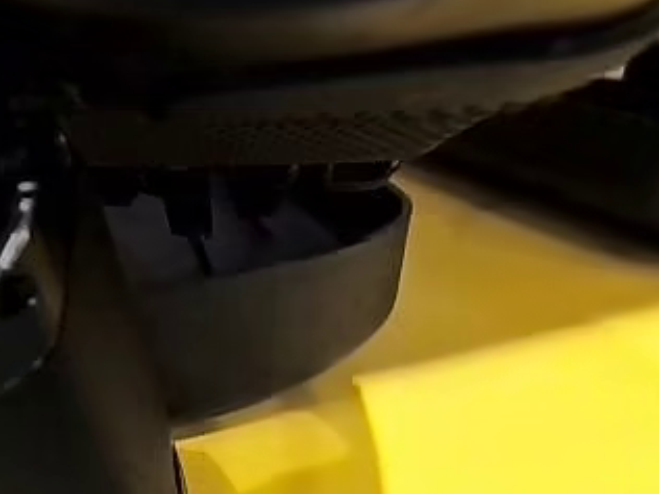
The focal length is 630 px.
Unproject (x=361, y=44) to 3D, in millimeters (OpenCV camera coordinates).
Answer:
(2, -16, 54)

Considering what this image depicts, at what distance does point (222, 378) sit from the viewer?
88 millimetres

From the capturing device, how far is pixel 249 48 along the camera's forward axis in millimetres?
52

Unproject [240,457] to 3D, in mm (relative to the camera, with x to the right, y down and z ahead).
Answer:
(-20, 49, 143)

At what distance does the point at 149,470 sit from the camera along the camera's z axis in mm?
62

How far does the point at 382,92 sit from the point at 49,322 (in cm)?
3.6

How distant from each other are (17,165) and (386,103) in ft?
0.11

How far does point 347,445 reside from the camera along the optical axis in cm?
14.9

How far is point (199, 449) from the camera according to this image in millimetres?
144

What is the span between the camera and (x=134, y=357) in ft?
0.20

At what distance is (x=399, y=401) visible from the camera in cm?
16.5

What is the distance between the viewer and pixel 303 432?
0.15 metres

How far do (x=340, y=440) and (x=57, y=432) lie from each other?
10.5cm

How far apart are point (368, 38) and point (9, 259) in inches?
1.32

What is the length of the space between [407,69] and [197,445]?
0.11m

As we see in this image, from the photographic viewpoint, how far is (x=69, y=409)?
53 millimetres

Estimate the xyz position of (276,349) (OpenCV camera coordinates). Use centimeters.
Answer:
(-0.8, 1.5, 9.3)
